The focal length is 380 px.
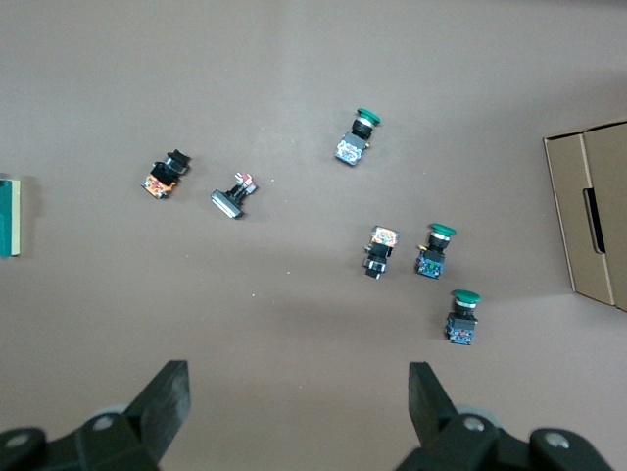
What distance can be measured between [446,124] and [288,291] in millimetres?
351

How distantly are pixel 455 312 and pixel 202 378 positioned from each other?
424 mm

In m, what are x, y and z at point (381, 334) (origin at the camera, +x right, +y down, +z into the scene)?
(0.105, 0.155, 0.605)

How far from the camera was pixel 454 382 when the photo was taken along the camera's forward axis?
0.609 meters

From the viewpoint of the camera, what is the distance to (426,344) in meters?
0.604

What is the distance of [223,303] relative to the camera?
0.611 m

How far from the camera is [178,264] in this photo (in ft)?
1.989

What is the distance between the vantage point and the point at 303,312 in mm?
607

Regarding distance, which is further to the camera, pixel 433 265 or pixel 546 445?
pixel 433 265

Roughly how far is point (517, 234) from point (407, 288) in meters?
0.188

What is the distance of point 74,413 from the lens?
2.116 feet

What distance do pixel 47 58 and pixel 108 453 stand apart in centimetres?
68.8

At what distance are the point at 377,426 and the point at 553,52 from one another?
63.4cm

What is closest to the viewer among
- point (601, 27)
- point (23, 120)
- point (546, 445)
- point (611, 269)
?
point (546, 445)

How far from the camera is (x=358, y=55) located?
55.7 cm

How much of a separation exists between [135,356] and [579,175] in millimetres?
723

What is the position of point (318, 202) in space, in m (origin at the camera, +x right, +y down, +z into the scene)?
(0.004, -0.053, 0.585)

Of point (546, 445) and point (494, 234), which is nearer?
point (546, 445)

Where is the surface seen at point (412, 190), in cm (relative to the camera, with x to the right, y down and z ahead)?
(14.8, -7.0, 57.7)

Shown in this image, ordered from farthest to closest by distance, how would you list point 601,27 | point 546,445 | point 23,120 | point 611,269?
point 23,120, point 601,27, point 611,269, point 546,445

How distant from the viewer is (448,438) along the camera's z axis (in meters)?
0.100

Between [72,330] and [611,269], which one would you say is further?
[72,330]

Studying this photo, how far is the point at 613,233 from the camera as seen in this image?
466 millimetres
